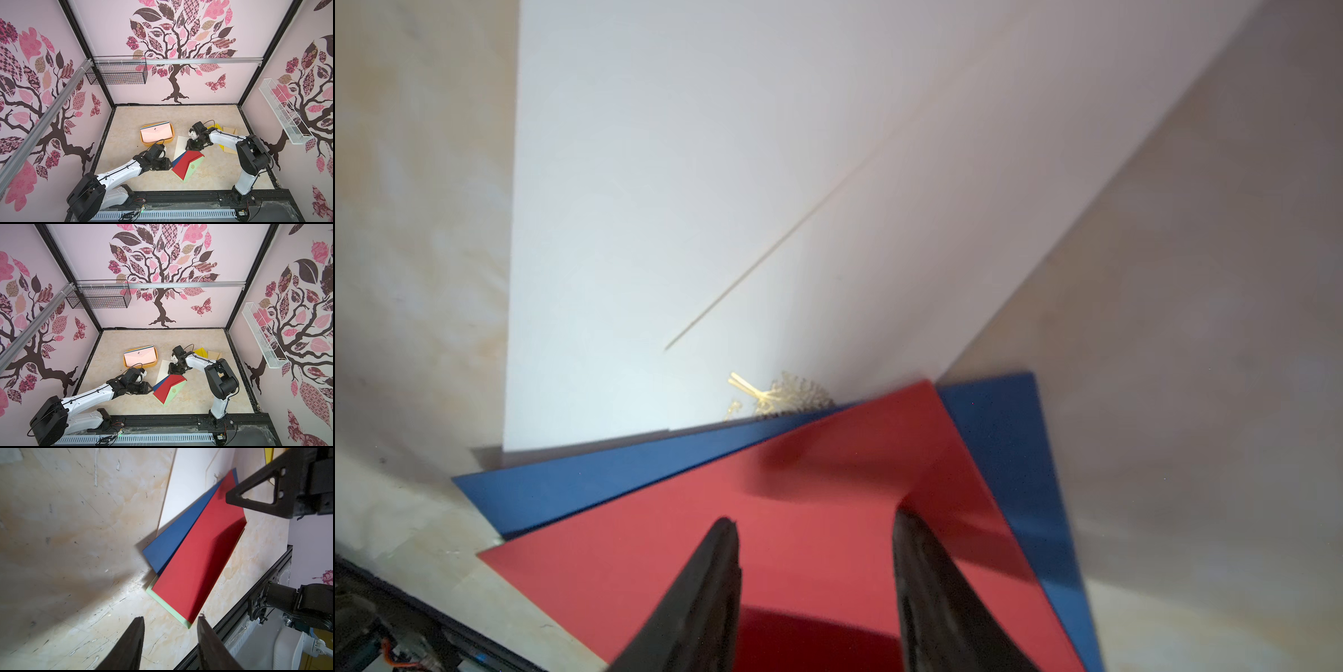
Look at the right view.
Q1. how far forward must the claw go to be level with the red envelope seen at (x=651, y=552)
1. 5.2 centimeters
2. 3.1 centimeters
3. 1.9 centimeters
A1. 2

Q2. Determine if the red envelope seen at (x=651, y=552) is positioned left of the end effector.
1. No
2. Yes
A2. 2

